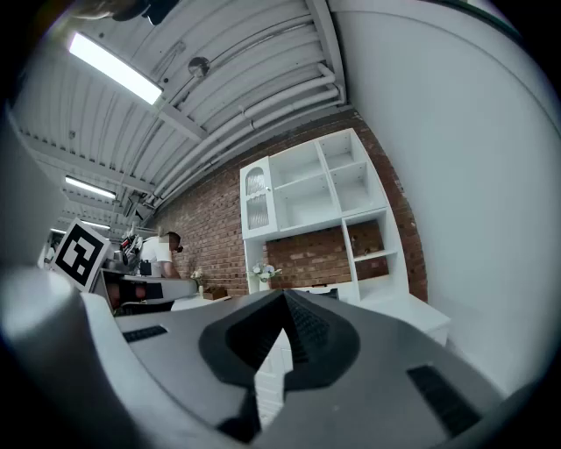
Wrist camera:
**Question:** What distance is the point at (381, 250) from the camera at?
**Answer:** about 2.7 feet

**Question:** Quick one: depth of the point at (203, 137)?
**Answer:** about 4.6 feet

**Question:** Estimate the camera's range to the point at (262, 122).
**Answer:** about 4.1 feet

